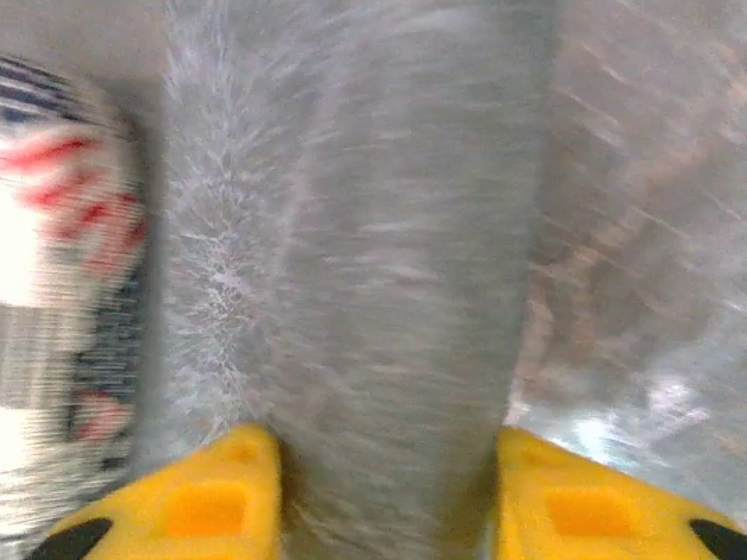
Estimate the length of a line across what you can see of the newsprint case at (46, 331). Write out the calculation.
Physical span ≈ 10.3 cm
Endpoints: (46, 69), (46, 527)
Apparent span = 527 - 69 = 458 px
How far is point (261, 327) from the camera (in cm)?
10.0
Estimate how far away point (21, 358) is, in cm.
11.2
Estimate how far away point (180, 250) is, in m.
0.132
